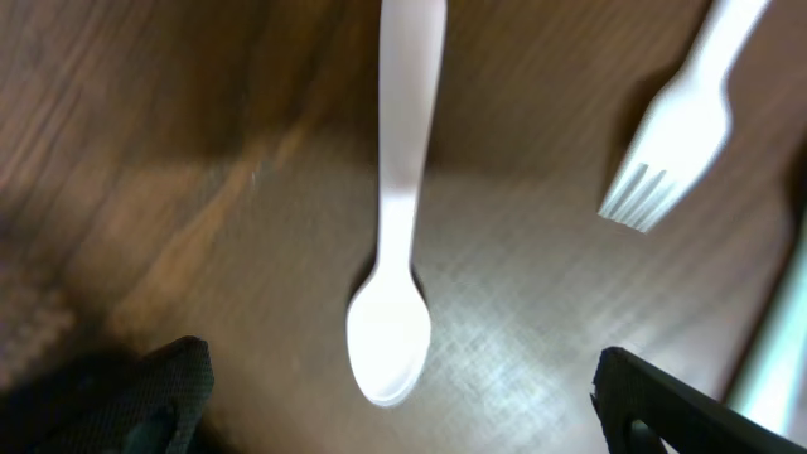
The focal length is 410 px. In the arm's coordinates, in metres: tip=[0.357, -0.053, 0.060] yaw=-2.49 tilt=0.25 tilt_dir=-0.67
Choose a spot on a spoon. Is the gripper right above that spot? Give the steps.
Spoon: pixel (387, 313)
Where the gripper would land: (411, 279)
Offset right in the picture ≈ -0.010 m
Offset up in the picture ≈ -0.015 m
Picture right, in the arm's axes = (cos(yaw), sin(yaw)) = (cos(-2.49), sin(-2.49)) = (-0.795, -0.606)
Picture up, in the arm's axes = (-sin(yaw), cos(yaw)) = (0.606, -0.795)
Move = offset right * picture right + offset up * picture up = -0.010 * (-0.795, -0.606) + (-0.015) * (0.606, -0.795) = (-0.001, 0.018) m
Goal = tip + move = (0.357, -0.053) + (-0.001, 0.018) = (0.356, -0.035) m
Length of the move = sqrt((-0.001)^2 + 0.018^2) = 0.018 m
Lined up (within 0.02 m)? 0.018 < 0.02, so yes
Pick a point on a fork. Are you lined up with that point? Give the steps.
Fork: pixel (685, 126)
Where the gripper would land: (411, 279)
Offset right in the picture ≈ 0.092 m
Offset up in the picture ≈ 0.059 m
Picture right, in the arm's axes = (cos(yaw), sin(yaw)) = (cos(-2.49), sin(-2.49)) = (-0.795, -0.606)
Picture up, in the arm's axes = (-sin(yaw), cos(yaw)) = (0.606, -0.795)
Move = offset right * picture right + offset up * picture up = 0.092 * (-0.795, -0.606) + 0.059 * (0.606, -0.795) = (-0.037, -0.103) m
Goal = tip + move = (0.357, -0.053) + (-0.037, -0.103) = (0.320, -0.156) m
Length of the move = sqrt((-0.037)^2 + (-0.103)^2) = 0.109 m
Lined up (within 0.02 m)? 0.109 >= 0.02, so no
